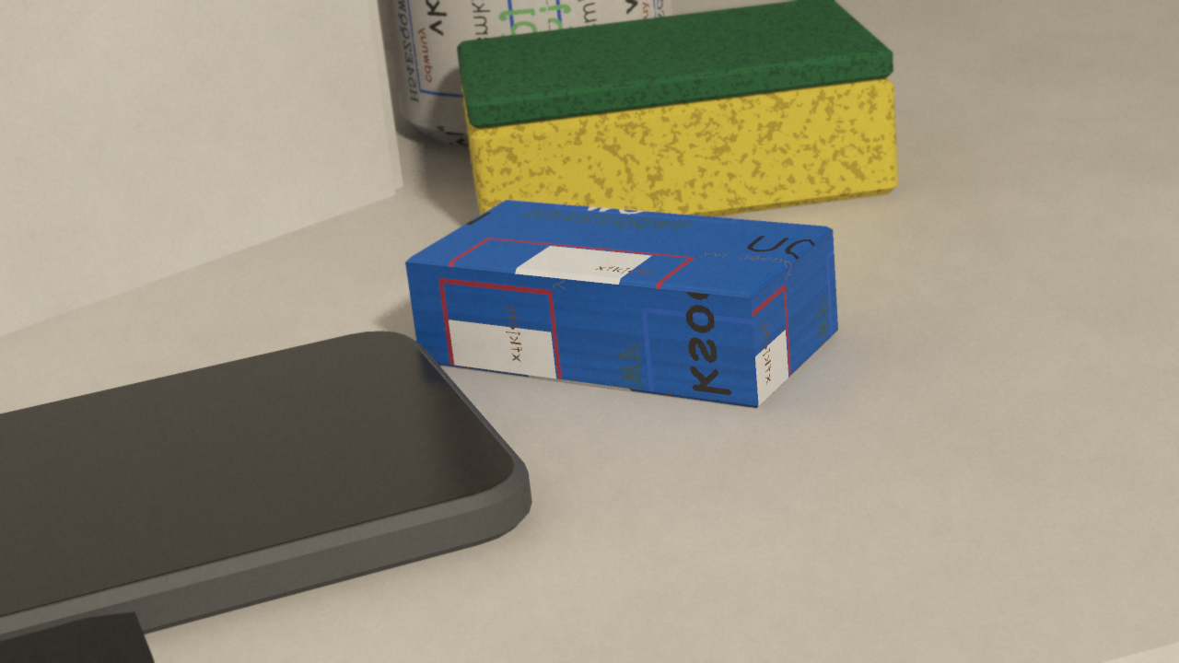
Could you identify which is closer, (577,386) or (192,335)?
(577,386)

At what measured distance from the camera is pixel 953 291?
35.3 cm

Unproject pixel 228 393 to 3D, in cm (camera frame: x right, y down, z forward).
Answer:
(-6.1, 1.0, 32.0)

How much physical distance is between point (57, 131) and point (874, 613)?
21.0 centimetres

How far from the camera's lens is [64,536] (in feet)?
0.905

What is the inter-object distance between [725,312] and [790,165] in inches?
3.98

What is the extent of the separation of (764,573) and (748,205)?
0.154m

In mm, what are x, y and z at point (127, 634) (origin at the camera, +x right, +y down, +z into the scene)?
(-58, 38, 238)

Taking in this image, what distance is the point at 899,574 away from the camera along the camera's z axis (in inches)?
10.17

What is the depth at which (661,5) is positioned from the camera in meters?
0.471

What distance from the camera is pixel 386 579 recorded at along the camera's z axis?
0.271 m

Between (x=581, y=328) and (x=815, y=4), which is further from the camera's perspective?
(x=815, y=4)

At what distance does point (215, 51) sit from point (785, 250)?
0.478 feet

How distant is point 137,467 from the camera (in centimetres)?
29.6

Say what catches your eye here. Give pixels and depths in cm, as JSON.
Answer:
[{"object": "sponge", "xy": [684, 111], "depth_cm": 39.5}]

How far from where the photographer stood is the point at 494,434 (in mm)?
295

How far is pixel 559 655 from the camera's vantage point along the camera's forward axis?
0.813 ft

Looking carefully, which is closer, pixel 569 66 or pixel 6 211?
pixel 6 211
